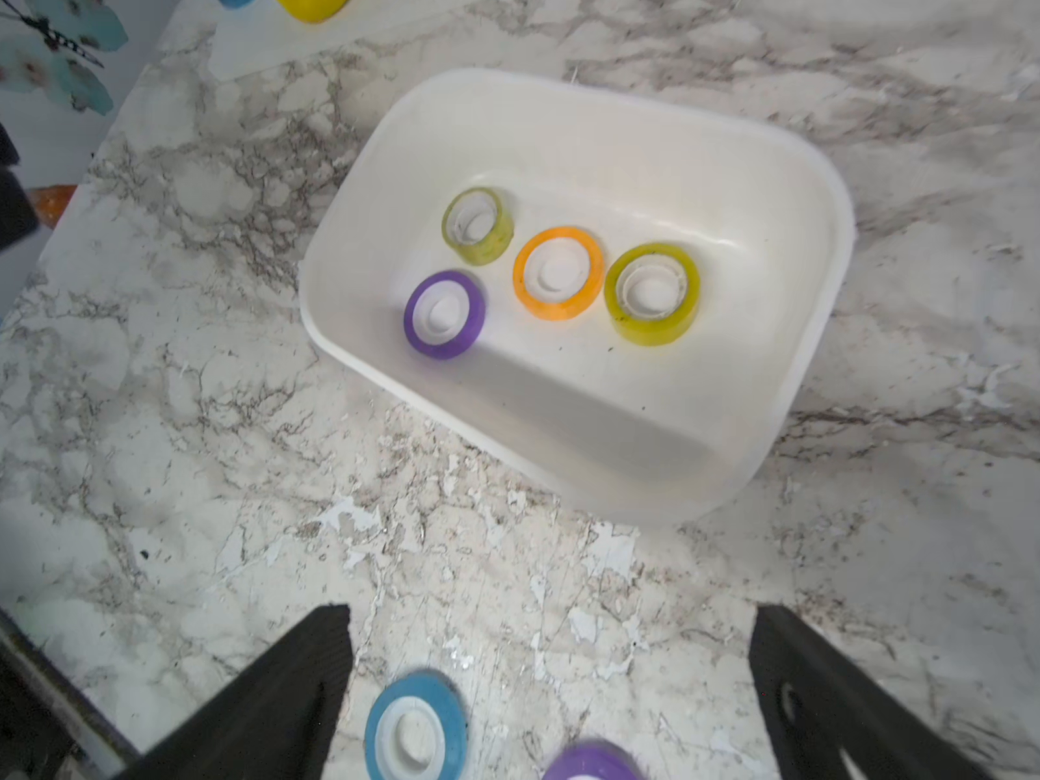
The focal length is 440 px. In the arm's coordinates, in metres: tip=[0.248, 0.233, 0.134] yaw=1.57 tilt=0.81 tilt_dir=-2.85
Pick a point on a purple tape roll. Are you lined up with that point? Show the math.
Purple tape roll: at (446, 318)
Spot straight below the gripper: (617, 579)
Gap right in the image: about -0.100 m
Gap up in the image: about 0.142 m
Image right, in the arm's axes = (cos(yaw), sin(yaw)) = (cos(1.57), sin(1.57)) = (0.001, 1.000)
Image up, in the arm's axes = (-sin(yaw), cos(yaw)) = (-1.000, 0.001)
Move = gap right * image right + gap up * image up = -0.100 * (0.001, 1.000) + 0.142 * (-1.000, 0.001) = (-0.142, -0.100) m
Goal = tip + move = (0.248, 0.233) + (-0.142, -0.100) = (0.106, 0.133) m
Distance to move = sqrt((-0.142)^2 + (-0.100)^2) = 0.174 m
Lined up (within 0.02 m)? 0.174 >= 0.02, so no
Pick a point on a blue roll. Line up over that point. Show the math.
Blue roll: at (420, 694)
Spot straight below the gripper: (617, 579)
Gap right in the image: about -0.101 m
Gap up in the image: about -0.053 m
Image right, in the arm's axes = (cos(yaw), sin(yaw)) = (cos(1.57), sin(1.57)) = (0.001, 1.000)
Image up, in the arm's axes = (-sin(yaw), cos(yaw)) = (-1.000, 0.001)
Move = gap right * image right + gap up * image up = -0.101 * (0.001, 1.000) + (-0.053) * (-1.000, 0.001) = (0.053, -0.101) m
Goal = tip + move = (0.248, 0.233) + (0.053, -0.101) = (0.301, 0.132) m
Distance to move = sqrt(0.053^2 + (-0.101)^2) = 0.114 m
Lined up to begin with (within 0.02 m)? 0.114 >= 0.02, so no
